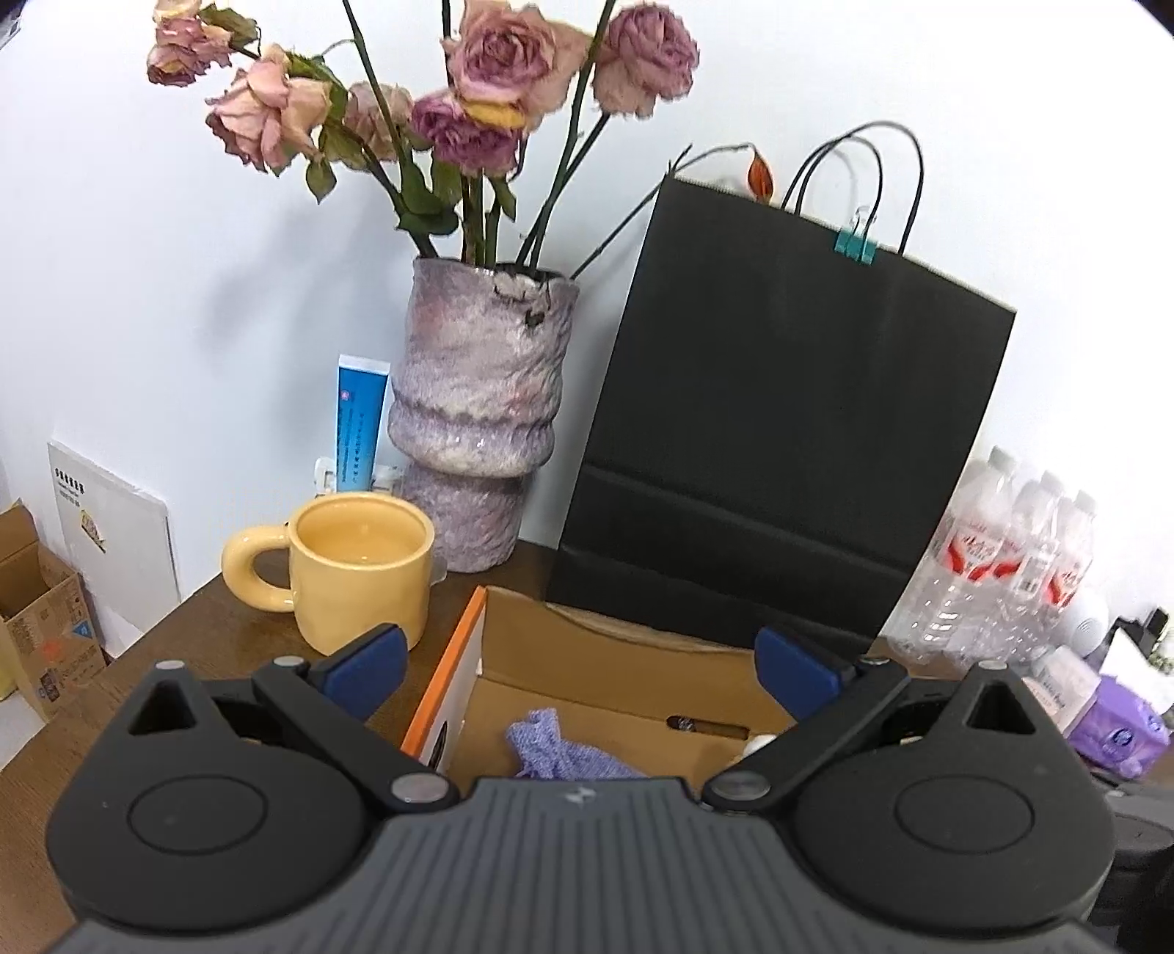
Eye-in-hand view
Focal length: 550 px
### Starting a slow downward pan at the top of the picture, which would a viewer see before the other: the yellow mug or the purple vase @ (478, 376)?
The purple vase.

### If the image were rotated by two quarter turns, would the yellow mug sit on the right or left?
Right.

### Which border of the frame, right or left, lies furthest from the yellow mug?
Right.

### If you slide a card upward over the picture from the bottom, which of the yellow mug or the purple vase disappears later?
The purple vase.

